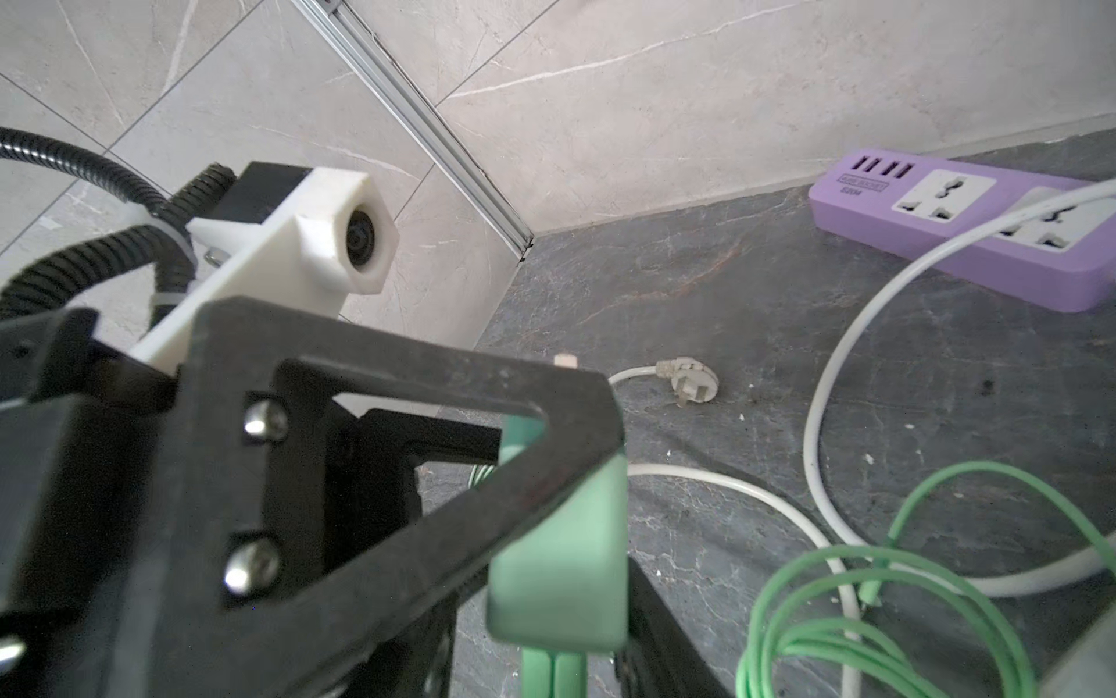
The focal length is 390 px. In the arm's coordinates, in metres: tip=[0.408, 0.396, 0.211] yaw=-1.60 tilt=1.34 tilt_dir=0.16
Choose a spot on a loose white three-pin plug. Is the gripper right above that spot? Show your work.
Loose white three-pin plug: pixel (689, 383)
Where the gripper would land: (759, 685)
Offset right in the picture ~ 0.023 m (as if seen from straight overhead; perspective puts the point's pixel left of the landing spot)
Offset up in the picture ~ 0.164 m
Picture right, in the arm's axes = (cos(yaw), sin(yaw)) = (cos(-1.60), sin(-1.60)) = (-0.029, -1.000)
Picture up, in the arm's axes = (-sin(yaw), cos(yaw)) = (1.000, -0.029)
Move = offset right * picture right + offset up * picture up = 0.023 * (-0.029, -1.000) + 0.164 * (1.000, -0.029) = (0.163, -0.028) m
Goal = tip + move = (0.408, 0.396) + (0.163, -0.028) = (0.571, 0.368) m
Length of the move = sqrt(0.163**2 + (-0.028)**2) = 0.165 m
Lined up (within 0.02 m)? 0.165 >= 0.02, so no
